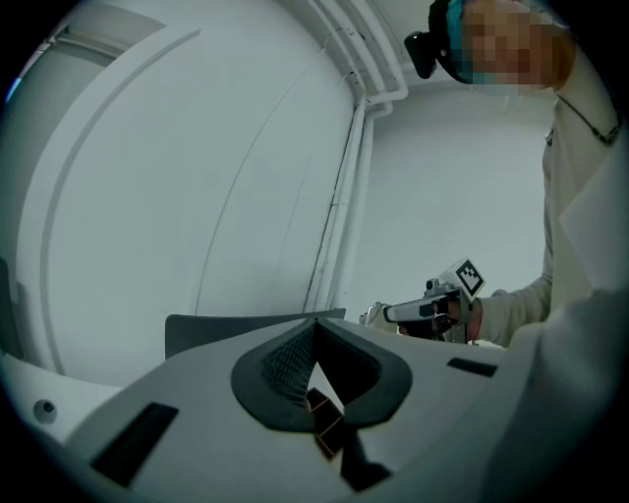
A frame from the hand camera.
i need the depth for the spot at pixel x=322, y=203
Use centimetres. Roughly is fine. Answer in a sentence.
=> The z-distance from the camera to the spot at pixel x=322, y=203 is 78 centimetres.
Give me the range from the camera to the spot at pixel x=275, y=214. Use centimetres. Roughly is fine. Answer in a sentence.
=> The camera is separated from the spot at pixel x=275, y=214 by 56 centimetres.
Camera-to-spot at pixel x=314, y=252 range? Use centimetres. Roughly is fine. Answer in a sentence.
=> From where the picture was taken, the spot at pixel x=314, y=252 is about 76 centimetres away.
What's the distance to the spot at pixel x=426, y=200 from the camera position? Use centimetres. Roughly is fine. Answer in a sentence.
=> The spot at pixel x=426, y=200 sits 93 centimetres from the camera.
What's the range from the camera to the spot at pixel x=289, y=288? Use centimetres. Roughly is fine. Answer in a sentence.
=> Measured from the camera, the spot at pixel x=289, y=288 is 65 centimetres away.
How far apart are the spot at pixel x=322, y=203 and the spot at pixel x=275, y=214 in real space, point to point? Use centimetres. Roughly is fine. Answer in a sentence.
=> The spot at pixel x=322, y=203 and the spot at pixel x=275, y=214 sit about 31 centimetres from each other.
What is the distance between the camera and the spot at pixel x=230, y=125? Use centimetres. Roughly is fine. Answer in a sentence.
=> From the lens, the spot at pixel x=230, y=125 is about 36 centimetres away.
